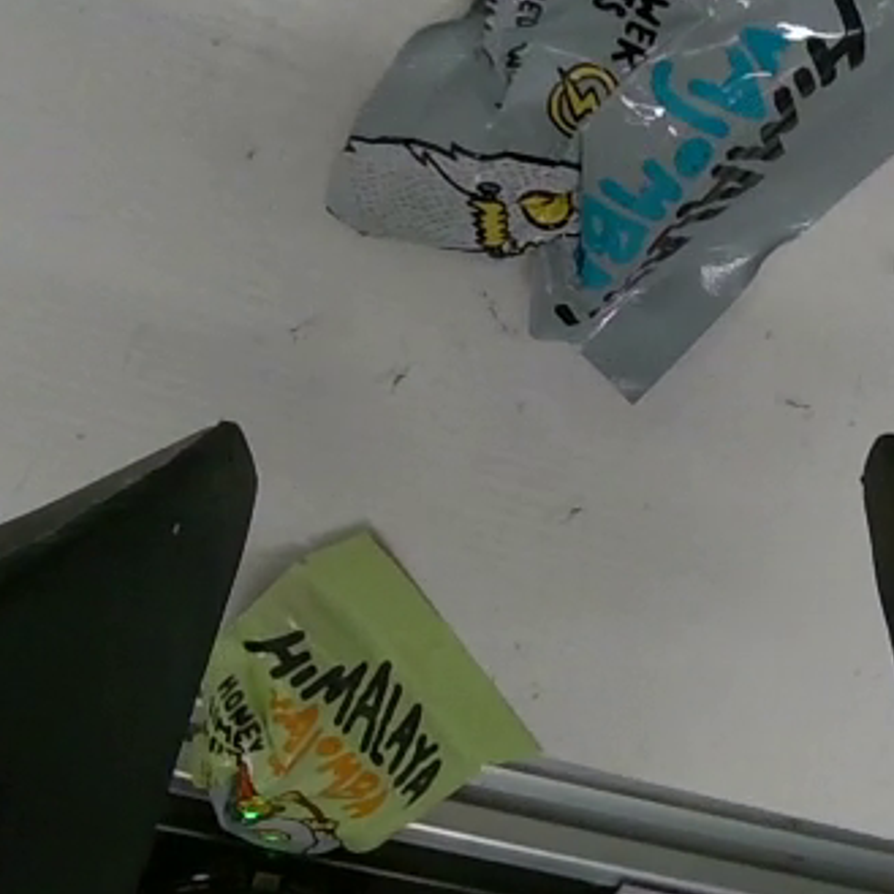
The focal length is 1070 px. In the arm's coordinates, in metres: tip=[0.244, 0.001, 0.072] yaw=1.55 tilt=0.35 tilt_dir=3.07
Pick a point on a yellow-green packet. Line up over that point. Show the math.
Yellow-green packet: pixel (349, 713)
Where the gripper would land: (562, 303)
Error right in the image ≈ -0.052 m
Error up in the image ≈ -0.115 m
Image right, in the arm's axes = (cos(yaw), sin(yaw)) = (cos(1.55), sin(1.55)) = (0.021, 1.000)
Image up, in the arm's axes = (-sin(yaw), cos(yaw)) = (-1.000, 0.021)
Move = error right × image right + error up × image up = -0.052 × (0.021, 1.000) + (-0.115) × (-1.000, 0.021) = (0.114, -0.054) m
New position = tip + move = (0.244, 0.001) + (0.114, -0.054) = (0.358, -0.053) m
Distance to move = √(0.114² + (-0.054)²) = 0.126 m
Already lined up (within 0.02 m)? 0.126 ≥ 0.02, so no
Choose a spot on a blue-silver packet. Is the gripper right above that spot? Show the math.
Blue-silver packet: pixel (675, 72)
Where the gripper would land: (562, 303)
Error right in the image ≈ 0.018 m
Error up in the image ≈ 0.041 m
Image right, in the arm's axes = (cos(yaw), sin(yaw)) = (cos(1.55), sin(1.55)) = (0.021, 1.000)
Image up, in the arm's axes = (-sin(yaw), cos(yaw)) = (-1.000, 0.021)
Move = error right × image right + error up × image up = 0.018 × (0.021, 1.000) + 0.041 × (-1.000, 0.021) = (-0.041, 0.019) m
New position = tip + move = (0.244, 0.001) + (-0.041, 0.019) = (0.203, 0.020) m
Distance to move = √((-0.041)² + 0.019²) = 0.045 m
Lined up (within 0.02 m)? 0.045 ≥ 0.02, so no
